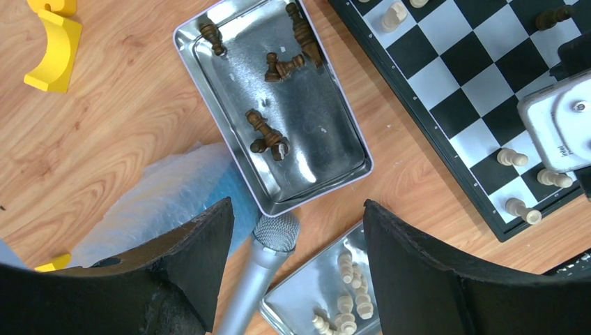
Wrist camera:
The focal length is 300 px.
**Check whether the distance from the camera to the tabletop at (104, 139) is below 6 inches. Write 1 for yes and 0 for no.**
0

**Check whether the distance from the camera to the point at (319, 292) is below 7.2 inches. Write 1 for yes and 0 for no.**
0

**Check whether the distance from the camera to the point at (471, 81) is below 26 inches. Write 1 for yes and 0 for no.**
1

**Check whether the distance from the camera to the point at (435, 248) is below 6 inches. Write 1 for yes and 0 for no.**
1

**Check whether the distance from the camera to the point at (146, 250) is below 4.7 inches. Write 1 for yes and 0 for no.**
1

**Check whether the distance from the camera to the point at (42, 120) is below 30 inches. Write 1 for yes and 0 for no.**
1

